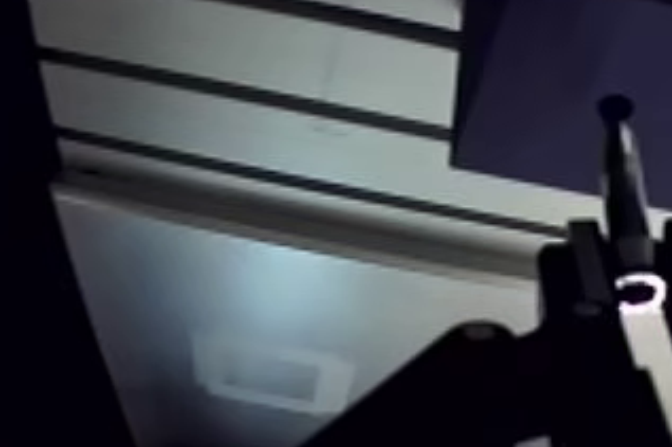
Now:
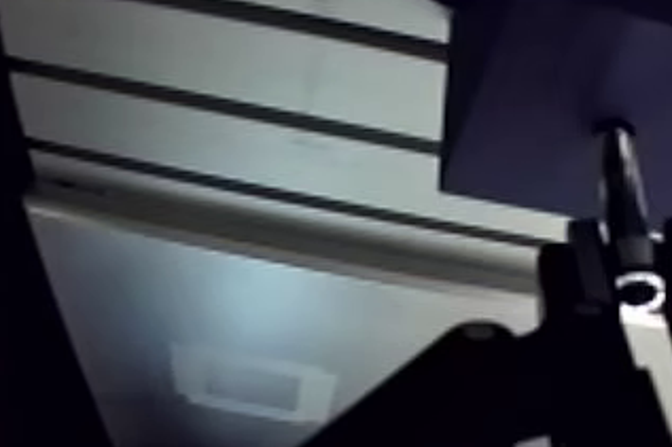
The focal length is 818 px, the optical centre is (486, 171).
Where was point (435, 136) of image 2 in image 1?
[448, 123]
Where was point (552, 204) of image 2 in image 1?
[560, 183]
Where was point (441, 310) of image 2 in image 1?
[457, 297]
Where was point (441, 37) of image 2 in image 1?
[453, 25]
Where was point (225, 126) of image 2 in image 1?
[247, 113]
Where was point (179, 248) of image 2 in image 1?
[202, 236]
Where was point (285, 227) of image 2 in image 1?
[304, 215]
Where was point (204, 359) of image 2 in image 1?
[225, 348]
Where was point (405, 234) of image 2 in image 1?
[421, 221]
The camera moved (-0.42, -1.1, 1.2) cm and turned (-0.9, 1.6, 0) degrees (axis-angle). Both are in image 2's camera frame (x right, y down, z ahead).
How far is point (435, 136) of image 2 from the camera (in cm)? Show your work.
In image 1: (448, 123)
Lens distortion: small
Corrected for the turn = (448, 123) rotated by (0.9, -1.6, 0) degrees = (425, 110)
Shift in y = 110 - 136 = -26 px
Pixels from centre = 110 - 171 = -61 px
Depth = (focal length * move down - pixels from centre * move ahead) / shift = (818 * (-1.1) - (-61) * 1.2) / (-26) = (-899.8 - (-73.2)) / (-26) = -826.6 / (-26) = 31.8 cm
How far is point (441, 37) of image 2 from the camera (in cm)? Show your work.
In image 1: (453, 25)
Lens distortion: small
Corrected for the turn = (453, 25) rotated by (0.9, -1.6, 0) degrees = (430, 11)
Shift in y = 11 - 37 = -26 px
Pixels from centre = 11 - 171 = -160 px
Depth = (focal length * move down - pixels from centre * move ahead) / shift = (818 * (-1.1) - (-160) * 1.2) / (-26) = (-899.8 - (-192)) / (-26) = -707.8 / (-26) = 27.2 cm
